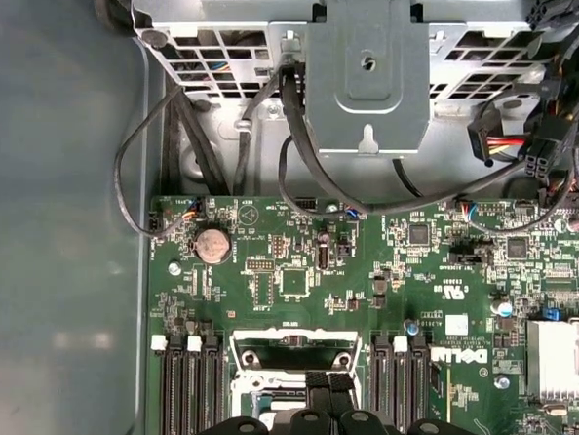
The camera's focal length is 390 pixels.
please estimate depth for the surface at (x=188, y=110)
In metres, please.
About 0.241m
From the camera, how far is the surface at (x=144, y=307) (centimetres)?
About 23.1cm
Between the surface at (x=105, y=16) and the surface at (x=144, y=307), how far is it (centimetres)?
About 15.7cm
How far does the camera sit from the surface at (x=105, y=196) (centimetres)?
About 18.8cm
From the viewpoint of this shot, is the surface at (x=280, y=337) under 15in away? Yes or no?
Yes
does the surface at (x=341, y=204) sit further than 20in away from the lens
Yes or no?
No
